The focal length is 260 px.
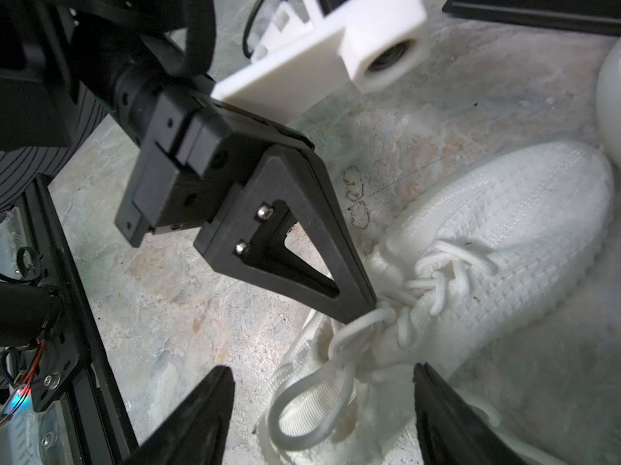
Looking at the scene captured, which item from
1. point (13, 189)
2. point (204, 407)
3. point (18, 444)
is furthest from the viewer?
point (13, 189)

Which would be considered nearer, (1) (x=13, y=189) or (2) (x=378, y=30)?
(2) (x=378, y=30)

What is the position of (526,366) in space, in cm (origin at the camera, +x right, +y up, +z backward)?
(12.3, -7.1, -14.6)

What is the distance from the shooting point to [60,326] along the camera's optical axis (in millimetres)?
303

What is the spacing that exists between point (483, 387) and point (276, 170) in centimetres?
16.4

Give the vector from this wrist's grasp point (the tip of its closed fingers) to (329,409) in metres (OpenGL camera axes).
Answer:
(0.006, -0.030, -0.031)

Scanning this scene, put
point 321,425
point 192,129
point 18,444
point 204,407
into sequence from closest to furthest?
point 204,407, point 192,129, point 321,425, point 18,444

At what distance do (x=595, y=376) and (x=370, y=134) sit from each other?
8.26 inches

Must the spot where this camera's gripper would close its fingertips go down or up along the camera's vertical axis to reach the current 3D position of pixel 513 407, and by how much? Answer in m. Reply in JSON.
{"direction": "down", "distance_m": 0.041}

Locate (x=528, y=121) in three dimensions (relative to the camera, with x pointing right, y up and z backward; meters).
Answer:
(0.161, 0.076, -0.188)

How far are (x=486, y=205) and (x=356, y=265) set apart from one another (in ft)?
0.313

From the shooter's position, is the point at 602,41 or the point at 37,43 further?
the point at 602,41

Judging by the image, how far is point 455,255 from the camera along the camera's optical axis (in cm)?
13.6

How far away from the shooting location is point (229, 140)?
0.098 meters

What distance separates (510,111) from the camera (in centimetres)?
19.5

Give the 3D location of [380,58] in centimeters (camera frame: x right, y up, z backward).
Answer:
(2.8, 6.4, -10.2)

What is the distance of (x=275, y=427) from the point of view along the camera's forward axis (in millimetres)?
123

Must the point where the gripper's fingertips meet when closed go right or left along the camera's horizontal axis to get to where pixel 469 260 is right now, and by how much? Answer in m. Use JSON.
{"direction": "right", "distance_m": 0.079}

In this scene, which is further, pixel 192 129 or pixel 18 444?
pixel 18 444

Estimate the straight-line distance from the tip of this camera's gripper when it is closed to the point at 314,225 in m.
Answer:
0.055

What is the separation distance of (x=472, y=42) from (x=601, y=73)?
0.324 ft

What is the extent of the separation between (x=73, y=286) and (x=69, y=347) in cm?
8.3

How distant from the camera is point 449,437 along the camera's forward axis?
2.69 inches

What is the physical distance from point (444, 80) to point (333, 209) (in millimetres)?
191

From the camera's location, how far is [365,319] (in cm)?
11.4

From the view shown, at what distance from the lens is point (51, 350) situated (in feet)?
0.972

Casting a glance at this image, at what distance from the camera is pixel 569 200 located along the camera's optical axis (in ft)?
0.448
